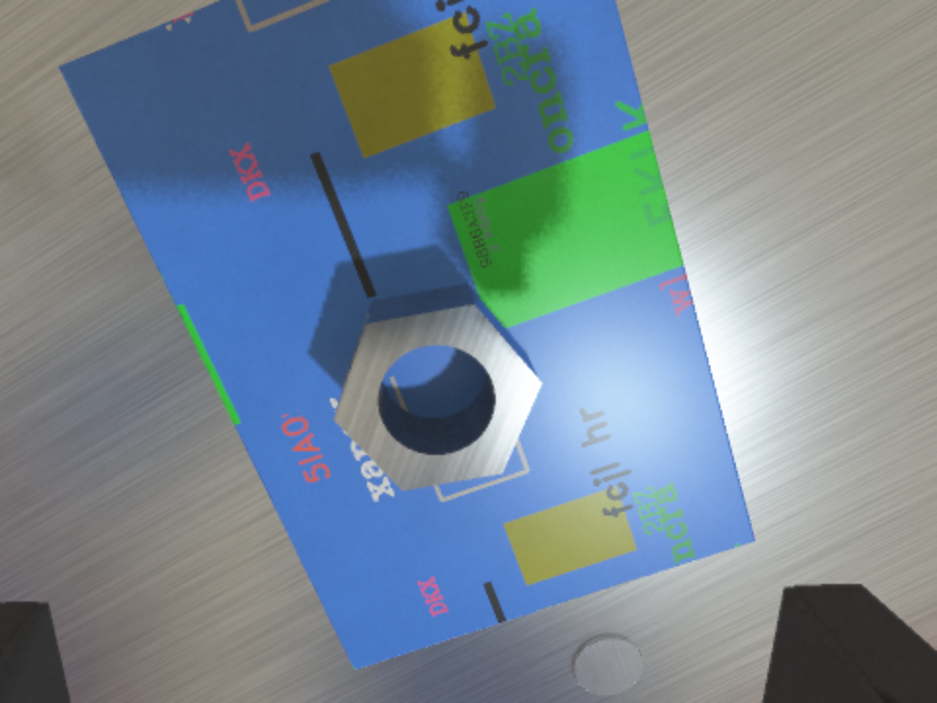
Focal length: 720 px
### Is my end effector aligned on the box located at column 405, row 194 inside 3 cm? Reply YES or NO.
NO

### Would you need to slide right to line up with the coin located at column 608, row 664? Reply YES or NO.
YES

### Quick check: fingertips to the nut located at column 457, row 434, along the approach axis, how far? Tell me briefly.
About 7.5 cm.

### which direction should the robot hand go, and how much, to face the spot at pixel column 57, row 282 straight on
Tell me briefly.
The offset is 10.5 cm left and 1.6 cm up.

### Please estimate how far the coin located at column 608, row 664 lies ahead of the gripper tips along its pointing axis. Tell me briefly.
I'd say 13.0 cm.

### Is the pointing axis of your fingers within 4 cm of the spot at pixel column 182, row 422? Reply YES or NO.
NO

